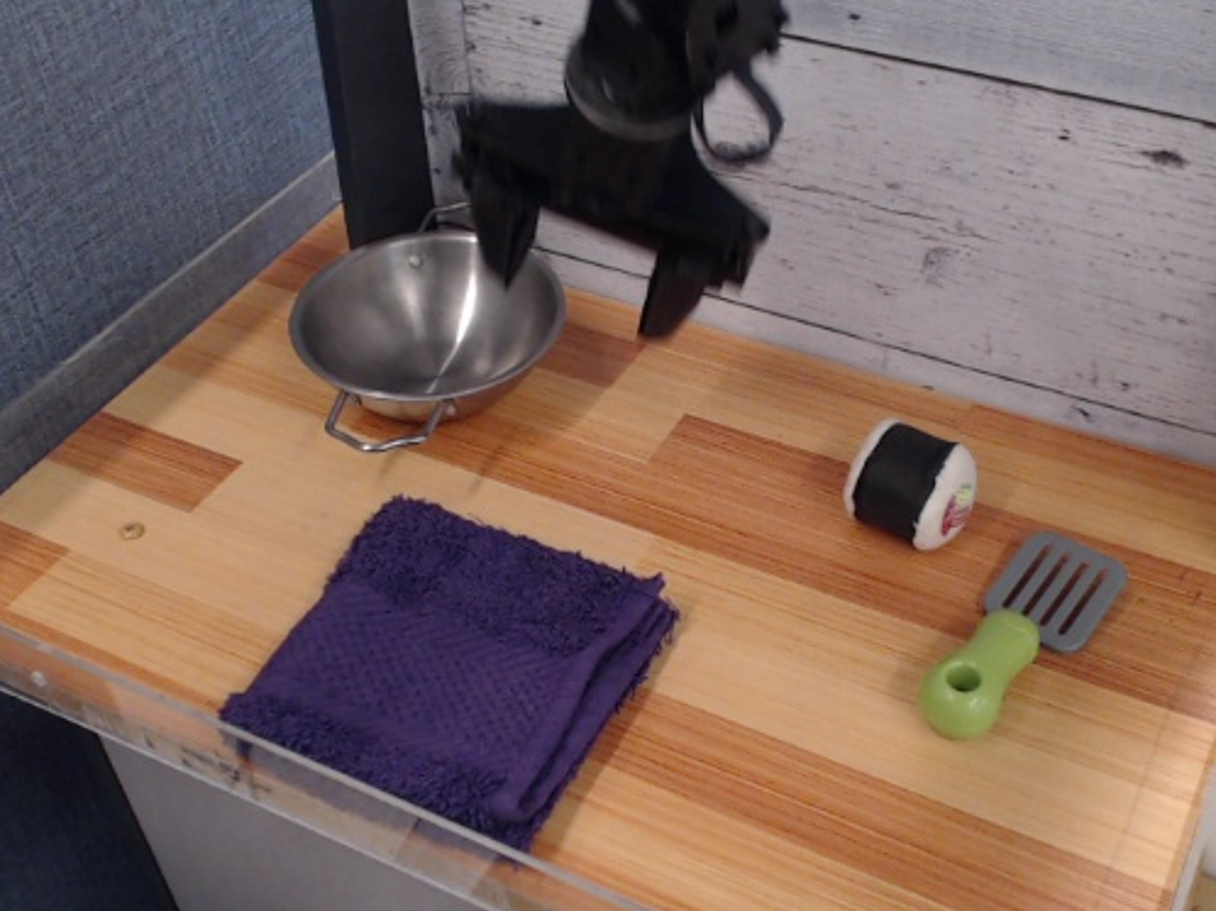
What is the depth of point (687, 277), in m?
0.466
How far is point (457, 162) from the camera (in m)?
0.470
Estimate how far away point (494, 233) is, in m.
0.481
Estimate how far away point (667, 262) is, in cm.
46.8
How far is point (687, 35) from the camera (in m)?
0.368
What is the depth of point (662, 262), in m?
0.471
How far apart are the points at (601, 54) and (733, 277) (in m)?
0.096
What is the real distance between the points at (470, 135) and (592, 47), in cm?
6.6
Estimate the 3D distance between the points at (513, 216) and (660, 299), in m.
0.054
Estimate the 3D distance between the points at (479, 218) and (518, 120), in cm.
3.6
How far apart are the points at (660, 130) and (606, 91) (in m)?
0.019
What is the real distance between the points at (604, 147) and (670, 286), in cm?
5.9
